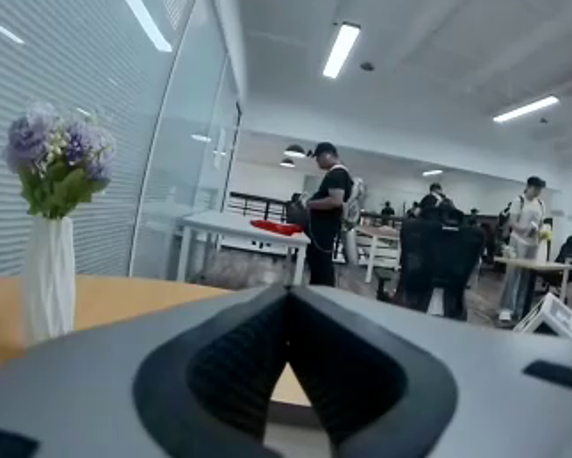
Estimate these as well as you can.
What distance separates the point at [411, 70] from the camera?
approximately 3.50 metres
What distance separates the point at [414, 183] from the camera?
approximately 5.21 metres
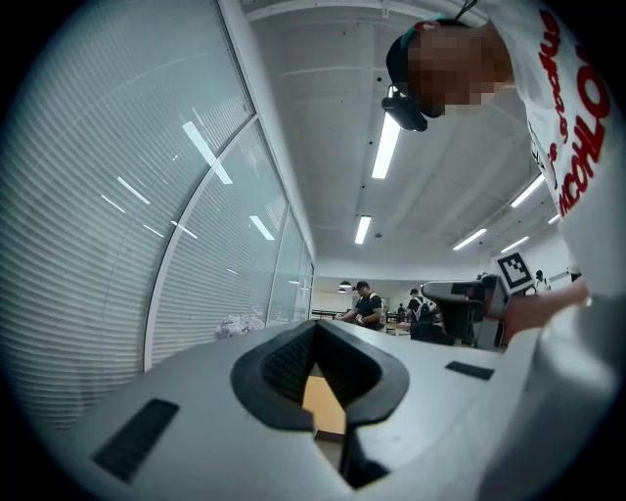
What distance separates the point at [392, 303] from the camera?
approximately 5.06 metres
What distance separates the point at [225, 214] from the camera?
approximately 0.74 metres
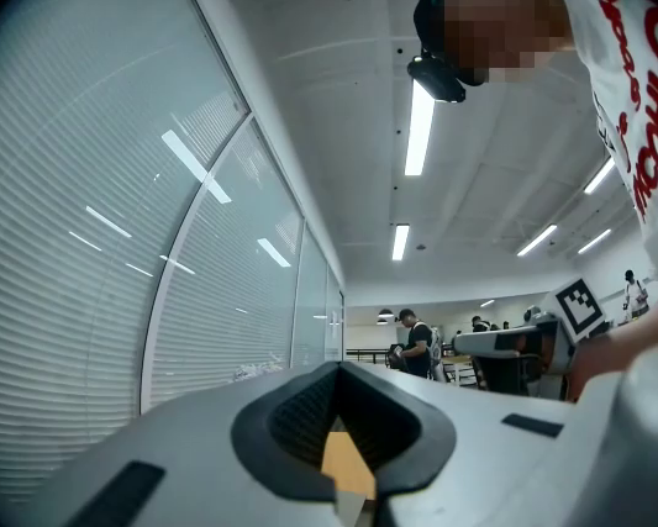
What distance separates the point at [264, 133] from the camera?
approximately 1.06 metres
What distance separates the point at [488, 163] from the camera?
approximately 2.16 metres
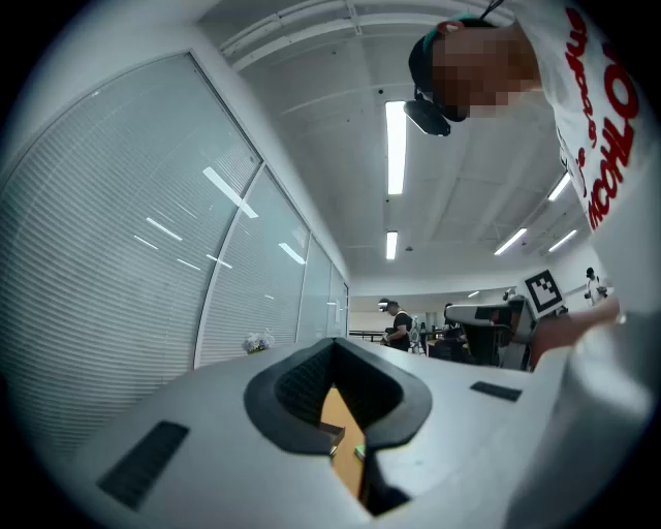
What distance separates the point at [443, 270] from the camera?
approximately 3.85 metres
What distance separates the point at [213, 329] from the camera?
approximately 0.70 metres
